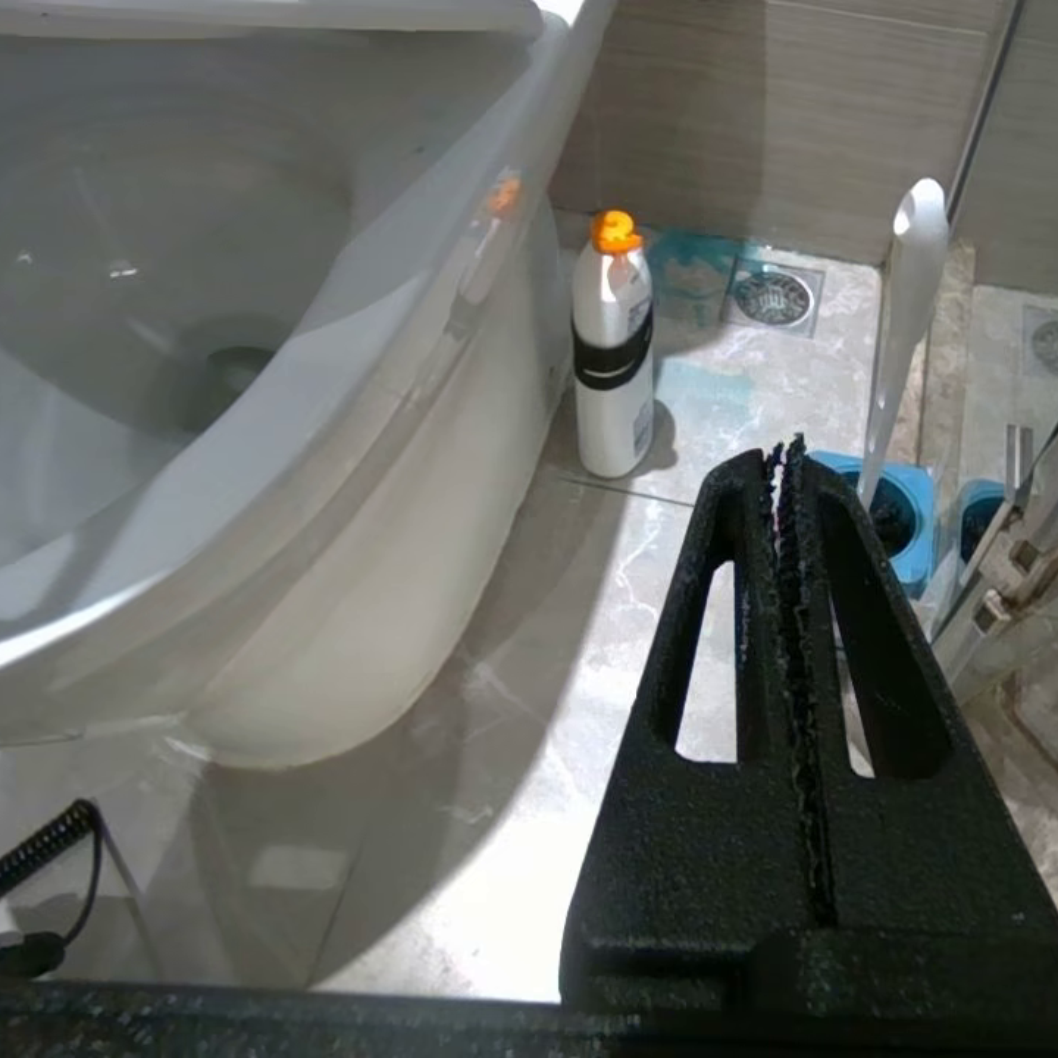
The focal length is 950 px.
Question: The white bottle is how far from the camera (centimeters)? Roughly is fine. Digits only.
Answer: 69

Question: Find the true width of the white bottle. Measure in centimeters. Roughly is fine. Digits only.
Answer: 6

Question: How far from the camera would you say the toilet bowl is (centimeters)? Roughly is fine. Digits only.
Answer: 55

